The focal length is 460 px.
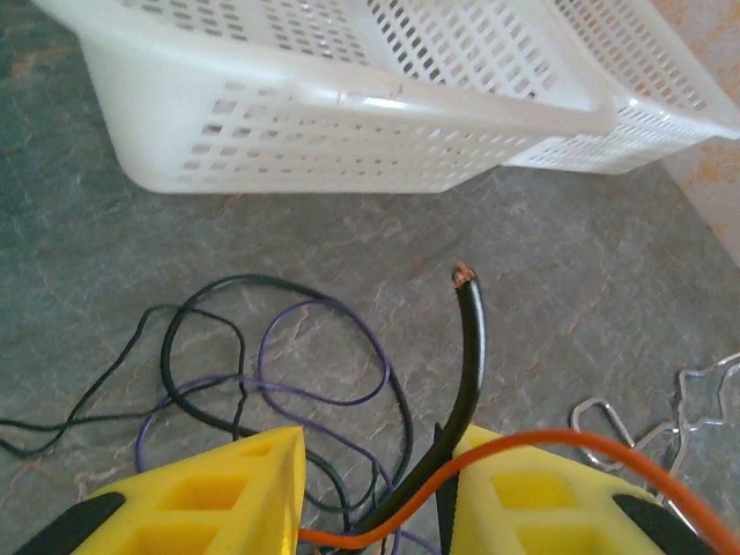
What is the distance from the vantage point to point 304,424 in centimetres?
18.5

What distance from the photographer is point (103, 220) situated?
0.18 m

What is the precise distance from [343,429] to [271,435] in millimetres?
113

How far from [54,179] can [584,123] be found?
0.756 ft

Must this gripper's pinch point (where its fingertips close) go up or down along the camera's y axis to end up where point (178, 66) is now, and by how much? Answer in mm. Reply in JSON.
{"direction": "up", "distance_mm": 84}

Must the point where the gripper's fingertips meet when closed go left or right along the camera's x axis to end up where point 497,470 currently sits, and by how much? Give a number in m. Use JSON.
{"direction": "right", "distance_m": 0.020}

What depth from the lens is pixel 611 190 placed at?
0.45m

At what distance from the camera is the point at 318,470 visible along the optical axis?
0.18m

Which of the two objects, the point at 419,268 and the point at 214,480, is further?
the point at 419,268

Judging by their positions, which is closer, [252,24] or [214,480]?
[214,480]

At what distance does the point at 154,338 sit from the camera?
6.80 inches

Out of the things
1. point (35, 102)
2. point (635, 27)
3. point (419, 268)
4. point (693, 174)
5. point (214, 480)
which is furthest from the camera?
point (693, 174)

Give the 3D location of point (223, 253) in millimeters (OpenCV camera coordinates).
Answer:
(-63, -11, 205)

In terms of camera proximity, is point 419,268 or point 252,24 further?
point 252,24

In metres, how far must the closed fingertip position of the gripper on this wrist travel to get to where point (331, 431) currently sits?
0.10

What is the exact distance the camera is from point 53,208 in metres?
0.18

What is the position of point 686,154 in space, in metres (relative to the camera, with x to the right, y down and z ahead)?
(0.432, -0.167, 0.604)

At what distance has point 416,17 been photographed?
1.053 ft

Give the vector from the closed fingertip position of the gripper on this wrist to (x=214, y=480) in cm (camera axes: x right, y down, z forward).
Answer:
(-2.5, -0.3, -2.2)

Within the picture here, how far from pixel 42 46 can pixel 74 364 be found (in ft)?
0.52

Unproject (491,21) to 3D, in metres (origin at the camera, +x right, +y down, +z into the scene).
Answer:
(0.080, -0.161, 0.283)

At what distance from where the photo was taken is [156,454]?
155 mm

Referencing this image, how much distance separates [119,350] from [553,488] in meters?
0.15

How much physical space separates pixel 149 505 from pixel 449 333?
0.20 m

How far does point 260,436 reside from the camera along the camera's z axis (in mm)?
85

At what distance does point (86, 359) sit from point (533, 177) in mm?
349

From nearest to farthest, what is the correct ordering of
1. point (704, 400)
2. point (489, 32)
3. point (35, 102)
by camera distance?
point (35, 102) < point (489, 32) < point (704, 400)
